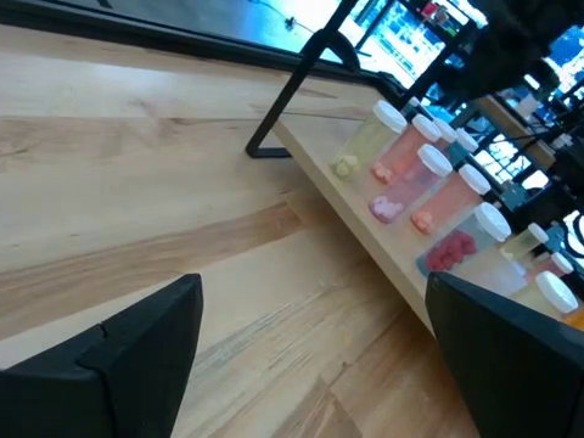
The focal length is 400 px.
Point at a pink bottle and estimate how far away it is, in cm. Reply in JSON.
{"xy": [422, 174], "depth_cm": 27.4}
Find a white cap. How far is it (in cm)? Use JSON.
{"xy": [471, 175], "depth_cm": 29.9}
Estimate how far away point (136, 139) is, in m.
0.275
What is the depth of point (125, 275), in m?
0.204
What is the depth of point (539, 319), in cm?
7.5
